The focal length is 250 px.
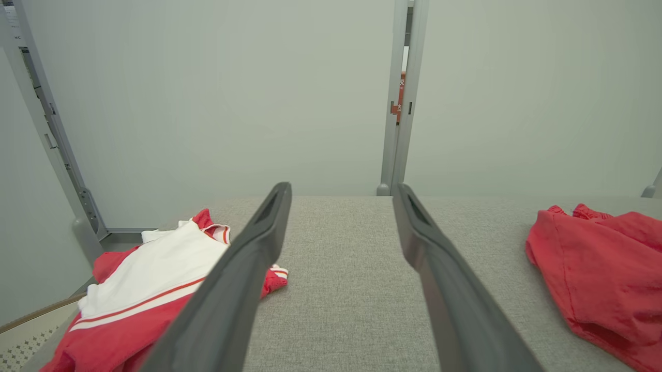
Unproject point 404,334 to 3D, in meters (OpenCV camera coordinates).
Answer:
(0.066, 0.143, 0.227)

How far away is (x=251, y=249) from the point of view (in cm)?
7.3

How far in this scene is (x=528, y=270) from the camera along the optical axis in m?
0.29

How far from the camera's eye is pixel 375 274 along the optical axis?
11.41 inches

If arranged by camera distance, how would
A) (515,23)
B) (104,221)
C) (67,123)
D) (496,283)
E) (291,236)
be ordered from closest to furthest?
1. (496,283)
2. (291,236)
3. (515,23)
4. (67,123)
5. (104,221)

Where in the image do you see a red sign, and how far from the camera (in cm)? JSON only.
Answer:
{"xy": [401, 91], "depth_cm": 71.3}

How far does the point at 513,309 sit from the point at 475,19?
2.250 feet

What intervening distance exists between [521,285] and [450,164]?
0.57 m

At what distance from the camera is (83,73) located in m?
0.66

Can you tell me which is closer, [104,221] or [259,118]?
[259,118]

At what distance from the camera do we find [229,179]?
0.80 metres

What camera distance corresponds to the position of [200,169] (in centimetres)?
78.0

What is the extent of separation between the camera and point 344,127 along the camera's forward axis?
73.9cm

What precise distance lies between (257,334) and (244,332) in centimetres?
19.9

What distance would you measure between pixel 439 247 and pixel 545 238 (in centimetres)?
31.9

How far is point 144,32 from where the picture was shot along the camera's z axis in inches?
24.67

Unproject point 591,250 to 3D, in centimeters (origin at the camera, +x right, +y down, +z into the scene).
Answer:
(25.4, 7.2, 23.7)

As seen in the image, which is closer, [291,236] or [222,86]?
[291,236]
